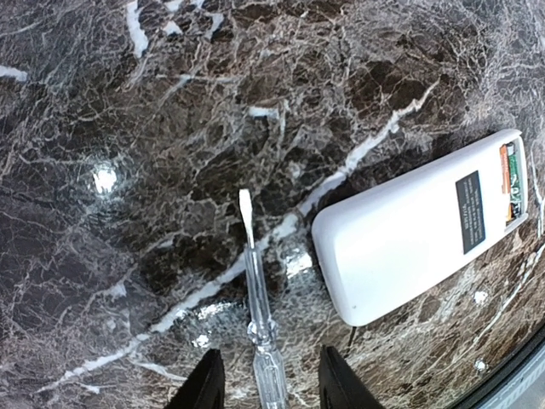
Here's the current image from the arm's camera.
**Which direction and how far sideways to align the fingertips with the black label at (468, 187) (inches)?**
right by 3.4 in

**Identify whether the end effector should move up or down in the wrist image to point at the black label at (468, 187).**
up

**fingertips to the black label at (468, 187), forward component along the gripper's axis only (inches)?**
about 1.6 in

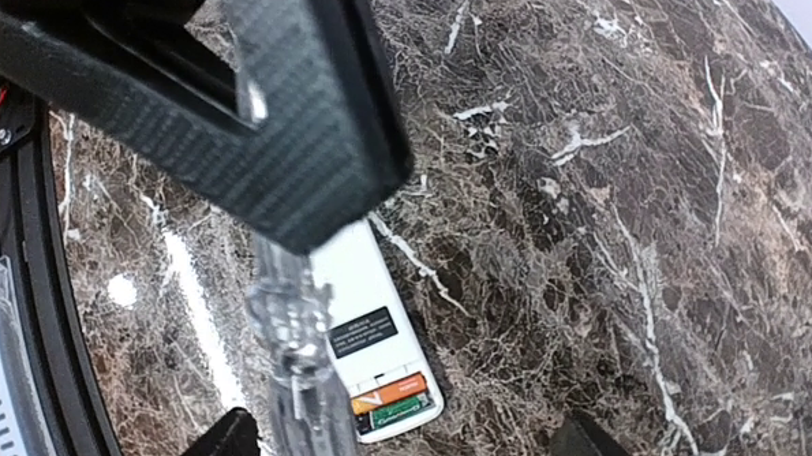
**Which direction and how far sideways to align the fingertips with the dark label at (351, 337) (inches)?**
left by 1.2 in

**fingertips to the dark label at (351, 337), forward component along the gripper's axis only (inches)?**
about 5.0 in

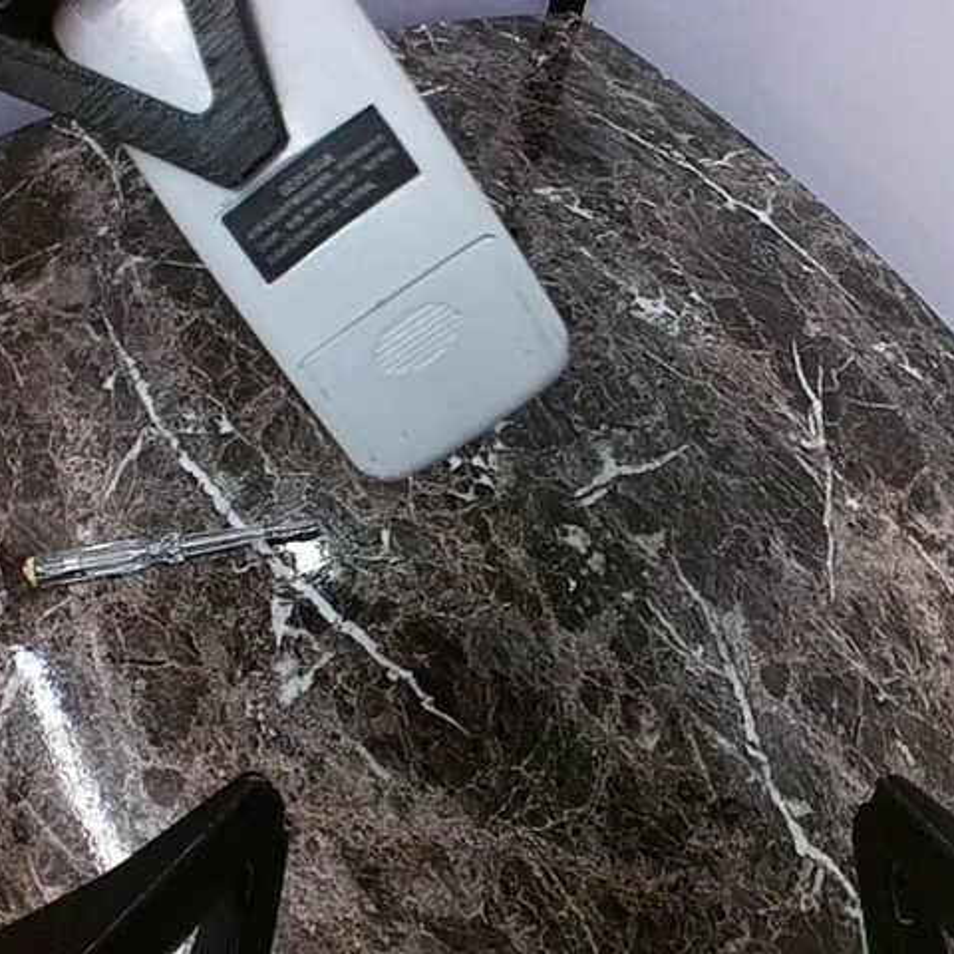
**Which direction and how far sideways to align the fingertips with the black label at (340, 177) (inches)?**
left by 1.7 in

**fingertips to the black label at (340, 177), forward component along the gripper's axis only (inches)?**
about 2.6 in

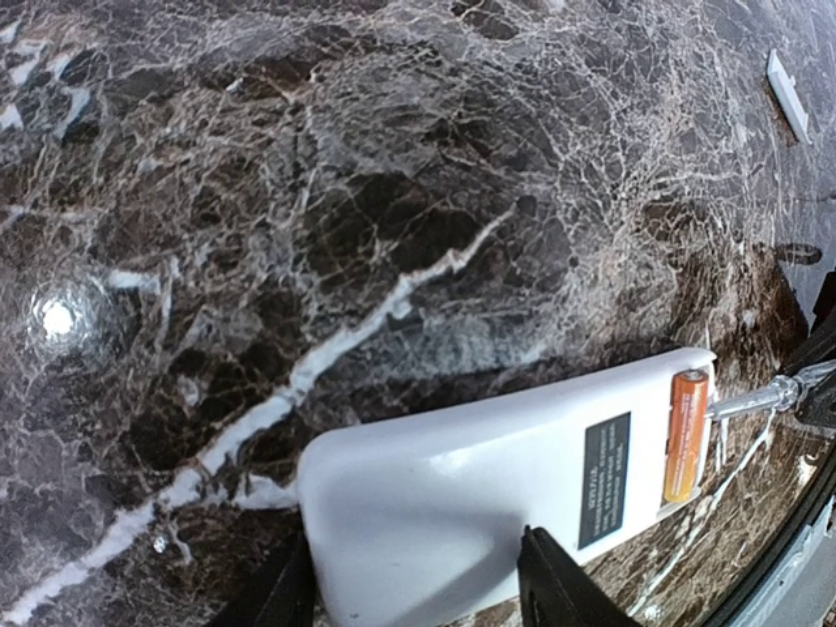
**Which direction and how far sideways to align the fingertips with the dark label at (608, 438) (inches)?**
right by 1.9 in

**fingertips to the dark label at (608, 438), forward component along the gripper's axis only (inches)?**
about 0.7 in

